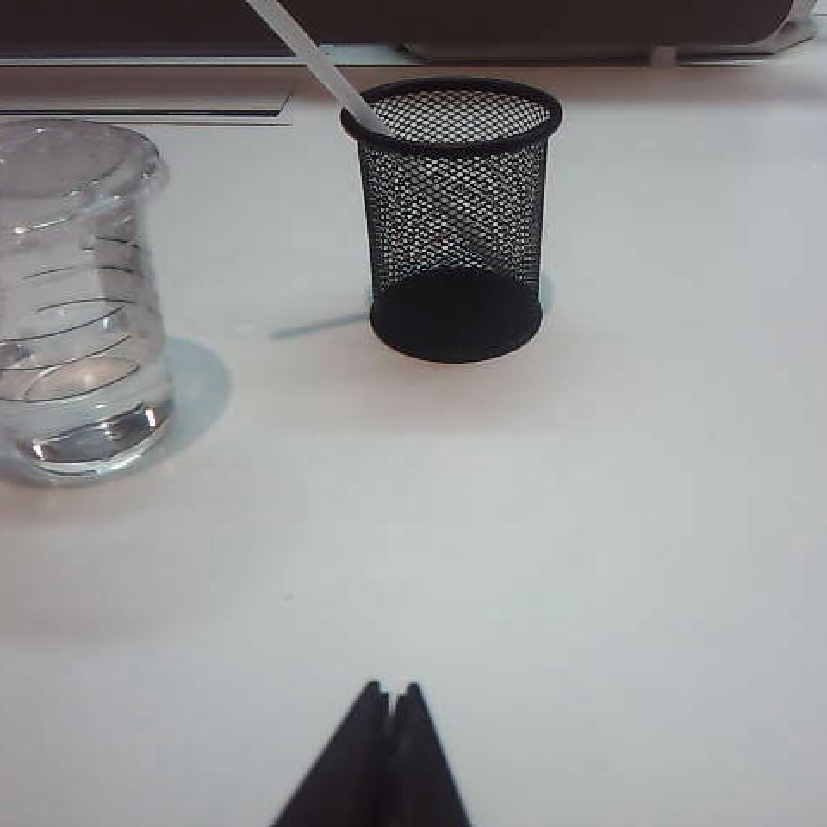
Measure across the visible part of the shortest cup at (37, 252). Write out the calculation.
True size ≈ 12.7 cm
Edges: (31, 121), (48, 479)
Size in the image = √((48 − 31)² + (479 − 121)²) = 358 px
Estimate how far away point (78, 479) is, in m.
0.29
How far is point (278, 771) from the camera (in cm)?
20.8
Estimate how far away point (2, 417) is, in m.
0.28
